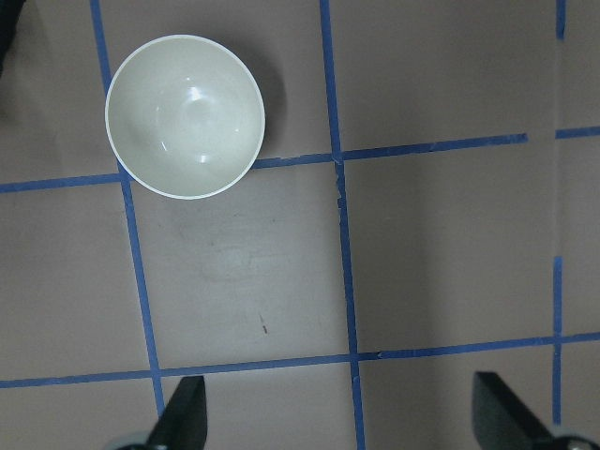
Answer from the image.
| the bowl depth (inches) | 19 |
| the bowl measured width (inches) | 6 |
